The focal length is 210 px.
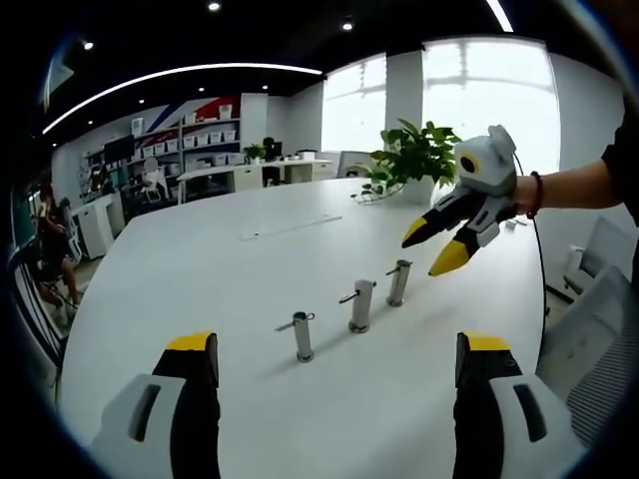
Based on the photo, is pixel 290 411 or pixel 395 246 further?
pixel 395 246

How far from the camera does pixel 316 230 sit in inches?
20.87

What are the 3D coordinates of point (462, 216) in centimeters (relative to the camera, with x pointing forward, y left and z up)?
(23.7, -17.0, 3.5)

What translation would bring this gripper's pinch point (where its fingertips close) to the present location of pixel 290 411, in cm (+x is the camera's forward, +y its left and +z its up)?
(2.6, 4.1, -9.3)

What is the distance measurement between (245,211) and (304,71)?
14.478 ft

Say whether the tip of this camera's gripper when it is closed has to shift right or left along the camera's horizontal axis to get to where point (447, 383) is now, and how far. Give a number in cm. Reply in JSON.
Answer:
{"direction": "right", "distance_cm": 11.7}

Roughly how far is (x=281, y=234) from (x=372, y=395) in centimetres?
41.5

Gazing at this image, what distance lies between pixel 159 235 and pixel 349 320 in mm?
605

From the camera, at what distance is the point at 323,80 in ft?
12.305

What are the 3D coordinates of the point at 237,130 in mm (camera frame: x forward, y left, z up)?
(4348, 2371, 2814)

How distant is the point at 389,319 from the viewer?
25.6 centimetres

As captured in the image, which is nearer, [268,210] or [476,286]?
[476,286]

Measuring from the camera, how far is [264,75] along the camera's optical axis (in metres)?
3.822

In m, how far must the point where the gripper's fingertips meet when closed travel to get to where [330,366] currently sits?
0.104

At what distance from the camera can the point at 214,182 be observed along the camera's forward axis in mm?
3679

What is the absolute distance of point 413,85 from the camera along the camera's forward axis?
6.983ft

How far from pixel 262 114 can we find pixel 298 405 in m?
5.993

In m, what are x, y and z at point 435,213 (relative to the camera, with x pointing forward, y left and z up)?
(0.246, -0.133, 0.038)

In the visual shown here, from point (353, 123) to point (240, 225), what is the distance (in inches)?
143.10

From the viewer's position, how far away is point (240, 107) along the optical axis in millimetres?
4244

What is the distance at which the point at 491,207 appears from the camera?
19.5 centimetres

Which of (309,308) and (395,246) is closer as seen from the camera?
(309,308)

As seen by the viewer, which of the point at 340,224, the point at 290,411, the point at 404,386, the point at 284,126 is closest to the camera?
the point at 290,411

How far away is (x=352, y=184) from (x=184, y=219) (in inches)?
35.79

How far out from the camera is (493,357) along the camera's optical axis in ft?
0.205

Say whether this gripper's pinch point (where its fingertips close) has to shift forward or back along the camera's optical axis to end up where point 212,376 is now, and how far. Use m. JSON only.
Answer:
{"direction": "back", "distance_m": 0.051}

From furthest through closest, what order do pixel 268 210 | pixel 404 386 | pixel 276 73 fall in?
pixel 276 73 → pixel 268 210 → pixel 404 386
